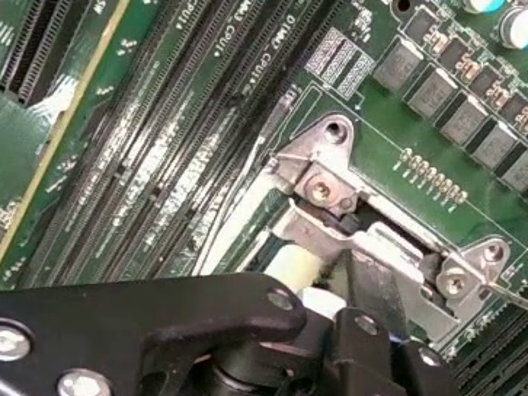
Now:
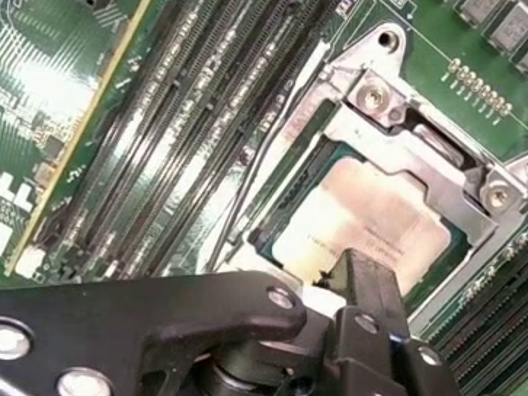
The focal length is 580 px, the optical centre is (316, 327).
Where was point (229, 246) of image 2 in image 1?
hidden
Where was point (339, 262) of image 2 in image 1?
hidden
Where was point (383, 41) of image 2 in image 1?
[331, 131]
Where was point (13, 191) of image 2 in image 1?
out of view
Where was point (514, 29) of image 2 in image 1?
[464, 124]
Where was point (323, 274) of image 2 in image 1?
hidden
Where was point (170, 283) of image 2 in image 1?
on the gripper
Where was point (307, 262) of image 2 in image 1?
hidden
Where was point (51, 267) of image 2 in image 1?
out of view
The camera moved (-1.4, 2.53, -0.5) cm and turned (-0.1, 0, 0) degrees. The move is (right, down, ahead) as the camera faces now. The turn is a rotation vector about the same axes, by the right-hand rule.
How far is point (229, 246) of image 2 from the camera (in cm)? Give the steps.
Same point in image 1: hidden, so can't triangulate
Depth by eye ≈ 17.8 cm
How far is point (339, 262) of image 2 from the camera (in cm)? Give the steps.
Same point in image 1: hidden, so can't triangulate
Depth by eye ≈ 16.5 cm
